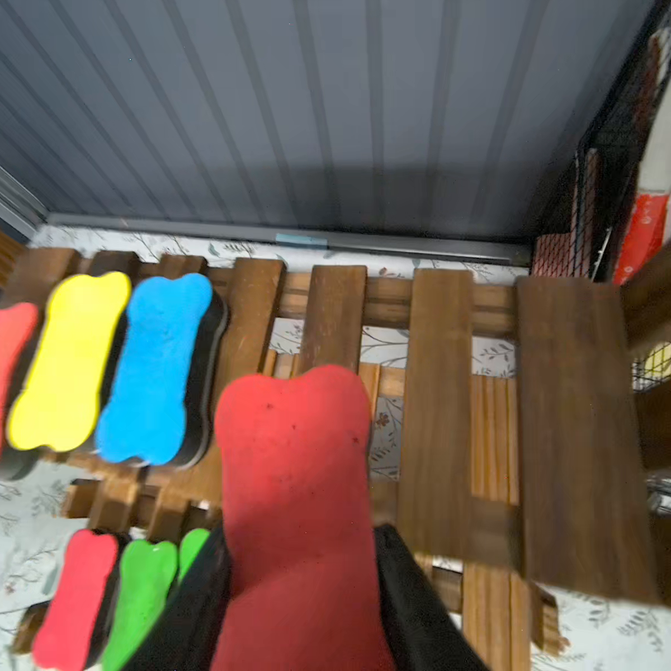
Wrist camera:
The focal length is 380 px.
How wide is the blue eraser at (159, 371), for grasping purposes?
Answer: Around 3.6 cm.
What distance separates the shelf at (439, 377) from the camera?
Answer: Around 14.1 cm.
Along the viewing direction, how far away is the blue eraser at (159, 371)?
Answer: Around 14.0 cm.
